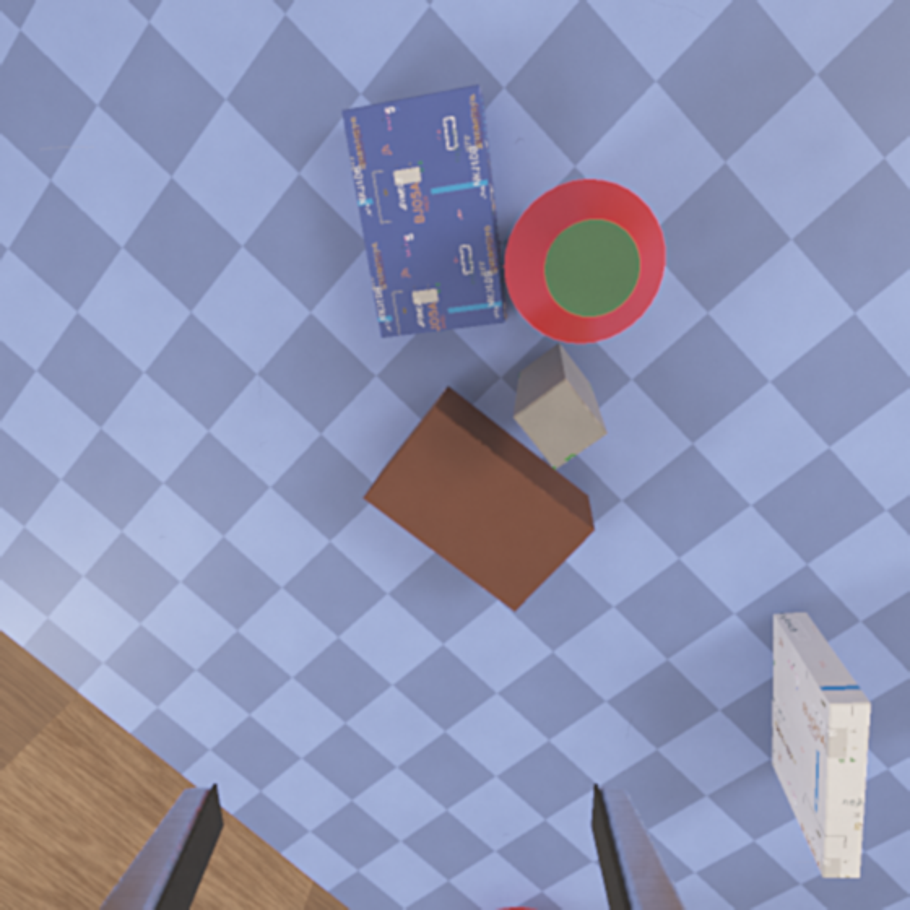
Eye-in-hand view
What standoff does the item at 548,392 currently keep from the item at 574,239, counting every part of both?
13 mm.
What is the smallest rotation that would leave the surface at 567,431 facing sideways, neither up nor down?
90°.
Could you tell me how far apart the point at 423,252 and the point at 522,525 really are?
144 mm.
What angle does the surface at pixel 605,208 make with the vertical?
33°.
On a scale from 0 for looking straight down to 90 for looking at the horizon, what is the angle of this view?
20°.
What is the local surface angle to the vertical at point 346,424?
90°.
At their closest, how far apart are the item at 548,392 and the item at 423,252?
28 mm.
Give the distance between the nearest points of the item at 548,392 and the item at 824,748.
177 mm.
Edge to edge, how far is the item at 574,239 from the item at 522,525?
63 mm.
